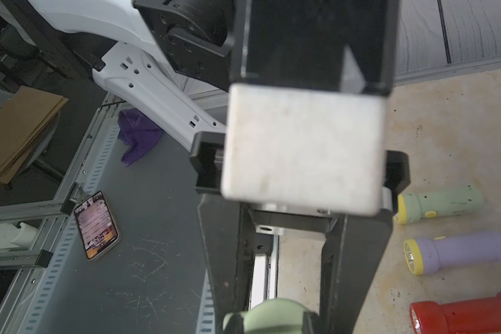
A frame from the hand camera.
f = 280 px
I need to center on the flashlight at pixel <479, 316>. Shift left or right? Right.
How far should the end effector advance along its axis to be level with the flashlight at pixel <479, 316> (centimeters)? ~16.4 cm.
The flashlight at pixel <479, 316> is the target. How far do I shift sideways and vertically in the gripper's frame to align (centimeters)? Right 24.1 cm, down 22.1 cm.
